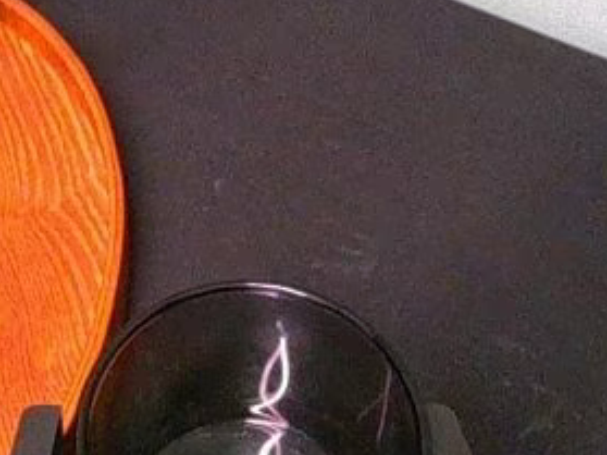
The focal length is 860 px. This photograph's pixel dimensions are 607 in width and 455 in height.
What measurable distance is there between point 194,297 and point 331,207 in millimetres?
96

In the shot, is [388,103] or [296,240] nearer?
[296,240]

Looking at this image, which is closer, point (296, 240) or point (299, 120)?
point (296, 240)

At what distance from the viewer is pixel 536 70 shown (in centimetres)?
32.0

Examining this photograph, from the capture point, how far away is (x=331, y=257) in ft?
0.850

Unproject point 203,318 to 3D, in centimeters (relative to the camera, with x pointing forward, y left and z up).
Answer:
(18.7, 2.2, -2.0)

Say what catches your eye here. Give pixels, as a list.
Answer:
- glass (246, 451)

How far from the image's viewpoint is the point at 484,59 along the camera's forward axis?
12.70 inches

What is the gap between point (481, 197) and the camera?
278 millimetres

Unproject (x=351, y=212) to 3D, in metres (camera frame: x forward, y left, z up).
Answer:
(0.271, -0.014, 0.005)

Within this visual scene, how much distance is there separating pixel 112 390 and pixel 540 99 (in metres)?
0.196

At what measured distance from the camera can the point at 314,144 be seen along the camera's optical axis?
29.0cm

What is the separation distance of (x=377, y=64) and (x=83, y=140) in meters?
0.112

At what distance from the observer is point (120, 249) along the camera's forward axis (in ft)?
0.785

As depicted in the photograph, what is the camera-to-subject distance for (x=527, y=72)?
0.319m

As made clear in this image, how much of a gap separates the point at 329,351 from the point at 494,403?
0.062 meters

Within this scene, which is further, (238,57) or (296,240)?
(238,57)

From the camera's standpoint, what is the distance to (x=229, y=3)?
13.42 inches
